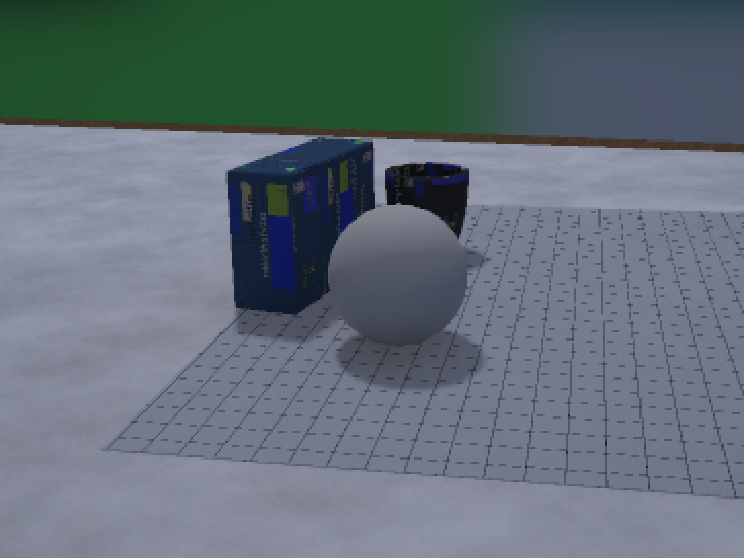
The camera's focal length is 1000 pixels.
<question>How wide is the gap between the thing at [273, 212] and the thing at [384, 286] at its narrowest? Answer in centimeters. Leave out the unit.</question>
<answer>3.3</answer>
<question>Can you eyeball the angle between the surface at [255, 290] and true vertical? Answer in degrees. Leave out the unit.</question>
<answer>0</answer>
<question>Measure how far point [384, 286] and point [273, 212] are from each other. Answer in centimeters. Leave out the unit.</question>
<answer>9.6</answer>
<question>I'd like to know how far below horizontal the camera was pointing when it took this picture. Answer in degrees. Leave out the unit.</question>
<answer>18</answer>
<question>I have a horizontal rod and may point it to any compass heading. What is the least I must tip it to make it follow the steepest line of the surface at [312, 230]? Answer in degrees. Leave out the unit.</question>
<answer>90</answer>
